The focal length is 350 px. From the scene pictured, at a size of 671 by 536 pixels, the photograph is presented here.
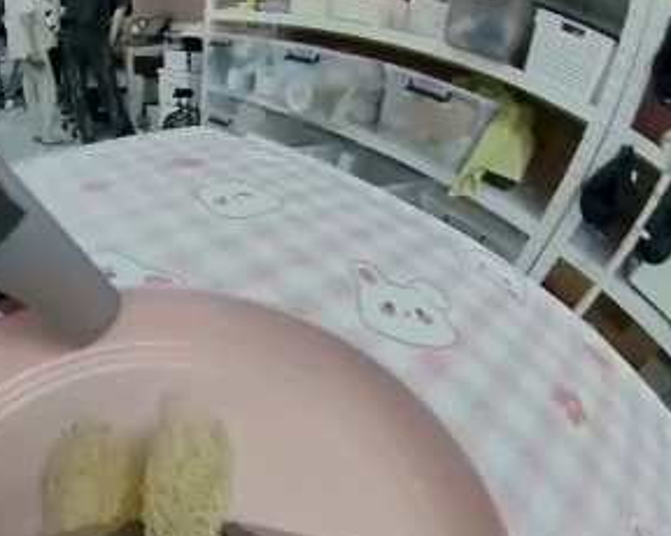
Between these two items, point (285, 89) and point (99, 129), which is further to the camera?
point (99, 129)

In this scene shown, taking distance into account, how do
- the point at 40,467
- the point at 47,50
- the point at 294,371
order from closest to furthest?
the point at 40,467 < the point at 294,371 < the point at 47,50

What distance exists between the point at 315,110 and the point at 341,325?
60.24 inches

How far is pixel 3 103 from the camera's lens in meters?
2.98

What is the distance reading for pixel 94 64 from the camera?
2.22 metres

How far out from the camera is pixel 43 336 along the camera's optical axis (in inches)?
4.36

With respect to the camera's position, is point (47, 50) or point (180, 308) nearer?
point (180, 308)

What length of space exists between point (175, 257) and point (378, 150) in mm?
1441

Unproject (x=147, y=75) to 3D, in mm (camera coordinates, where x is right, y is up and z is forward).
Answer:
(-1443, 1763, 2675)

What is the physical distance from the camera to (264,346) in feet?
0.53

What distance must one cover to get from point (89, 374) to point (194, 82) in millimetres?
2660

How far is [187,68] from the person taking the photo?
2.31 metres

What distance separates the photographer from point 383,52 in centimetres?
172.5

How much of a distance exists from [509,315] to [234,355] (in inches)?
9.79

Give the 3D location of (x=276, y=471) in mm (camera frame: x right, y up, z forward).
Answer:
(-20, -87, 136)

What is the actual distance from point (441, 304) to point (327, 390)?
0.506 ft

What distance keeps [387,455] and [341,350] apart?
0.05m

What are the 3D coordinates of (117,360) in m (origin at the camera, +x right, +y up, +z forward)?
(-0.094, -0.039, 0.130)

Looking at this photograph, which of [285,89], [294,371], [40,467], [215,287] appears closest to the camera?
[40,467]

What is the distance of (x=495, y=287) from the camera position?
0.34 metres

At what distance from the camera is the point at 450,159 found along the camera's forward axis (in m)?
1.41

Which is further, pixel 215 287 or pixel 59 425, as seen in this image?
pixel 215 287

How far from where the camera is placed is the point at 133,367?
133 millimetres
